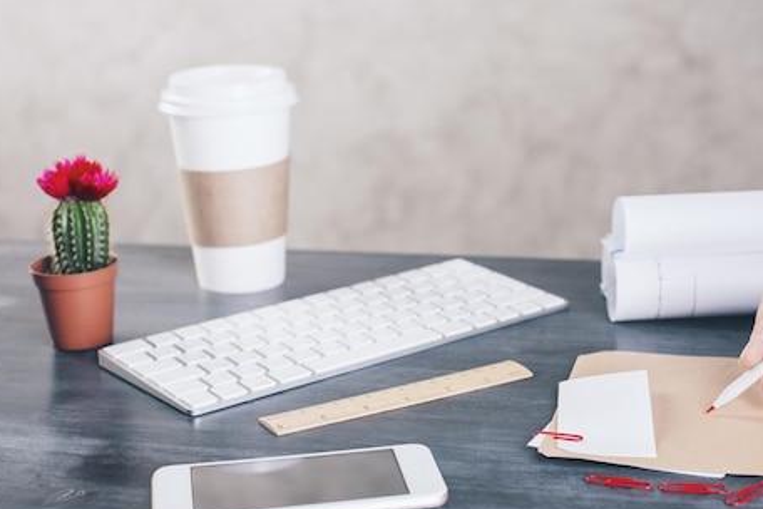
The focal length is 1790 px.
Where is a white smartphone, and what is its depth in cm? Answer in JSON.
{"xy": [295, 488], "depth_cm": 82.6}
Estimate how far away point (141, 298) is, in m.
1.11
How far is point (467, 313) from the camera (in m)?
1.05
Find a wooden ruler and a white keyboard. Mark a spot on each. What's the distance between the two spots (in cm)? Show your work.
Wooden ruler: pixel (397, 399), depth: about 93.3 cm
White keyboard: pixel (323, 334), depth: about 102.2 cm
Offset in the image plane: about 5.7 cm
Depth offset = 102.2 - 93.3 = 8.9 cm
Total distance = sqrt(offset in the image plane^2 + depth offset^2) = sqrt(5.7^2 + 8.9^2) = 10.6 cm
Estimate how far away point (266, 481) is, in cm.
83.2
